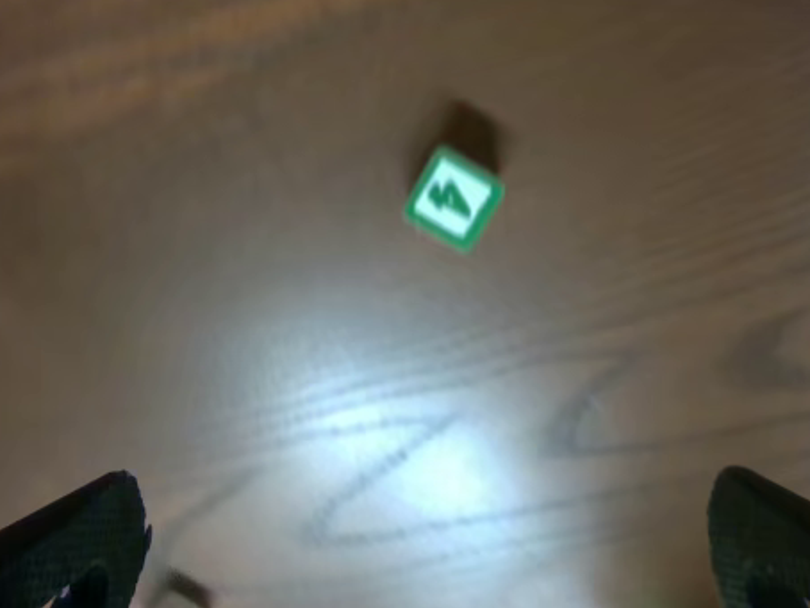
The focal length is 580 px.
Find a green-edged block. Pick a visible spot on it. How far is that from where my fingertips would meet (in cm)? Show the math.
Where the fingertips would meet: at (416, 514), depth ~ 9.5 cm
Green-edged block: at (455, 197), depth ~ 22.0 cm
Forward = object depth - fingertip depth = 22.0 - 9.5 = 12.5 cm
Right of the fingertips ~ 1.5 cm
Down from the fingertips ~ -7.5 cm
Straight-line distance = sqrt(forward**2 + right**2 + down**2) = sqrt(12.5**2 + 1.5**2 + (-7.5)**2) = 14.7 cm
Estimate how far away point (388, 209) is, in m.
0.25
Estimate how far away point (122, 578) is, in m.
0.09
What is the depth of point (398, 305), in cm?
26.6
